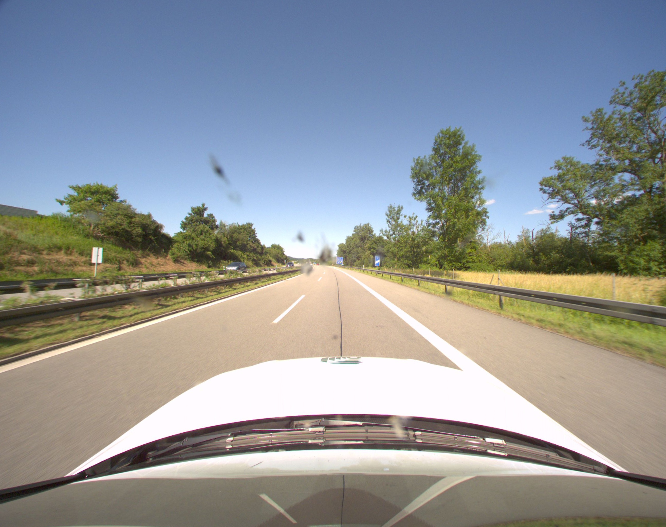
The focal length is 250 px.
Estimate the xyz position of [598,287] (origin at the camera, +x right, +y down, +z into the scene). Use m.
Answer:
(11.03, 1.05, 10.54)

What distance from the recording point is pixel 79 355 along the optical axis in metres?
4.43

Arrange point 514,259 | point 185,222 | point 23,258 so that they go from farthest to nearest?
point 185,222 → point 514,259 → point 23,258

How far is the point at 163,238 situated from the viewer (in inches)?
1616

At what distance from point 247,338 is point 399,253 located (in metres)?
42.9

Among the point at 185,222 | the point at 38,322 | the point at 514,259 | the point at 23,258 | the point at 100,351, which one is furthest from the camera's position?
the point at 185,222

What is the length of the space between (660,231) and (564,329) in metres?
39.9

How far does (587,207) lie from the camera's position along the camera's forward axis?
3339cm

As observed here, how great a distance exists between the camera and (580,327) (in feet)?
17.2

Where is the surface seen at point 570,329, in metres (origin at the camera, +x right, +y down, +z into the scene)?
(4.92, 1.41, 5.25)

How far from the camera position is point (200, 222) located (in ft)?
190

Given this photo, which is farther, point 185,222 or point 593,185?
point 185,222

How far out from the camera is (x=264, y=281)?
67.9 ft

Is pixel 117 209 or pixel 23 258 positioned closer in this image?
pixel 23 258

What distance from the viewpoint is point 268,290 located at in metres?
14.9

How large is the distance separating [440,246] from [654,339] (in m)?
21.7

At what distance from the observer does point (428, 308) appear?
318 inches

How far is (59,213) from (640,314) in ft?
140

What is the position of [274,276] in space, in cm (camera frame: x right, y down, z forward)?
(-665, 149, 2599)

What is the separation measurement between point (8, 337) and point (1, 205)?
1226 inches

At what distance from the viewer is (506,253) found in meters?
54.1

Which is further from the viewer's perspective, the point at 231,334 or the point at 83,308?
the point at 83,308

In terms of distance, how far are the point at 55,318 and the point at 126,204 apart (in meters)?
36.8
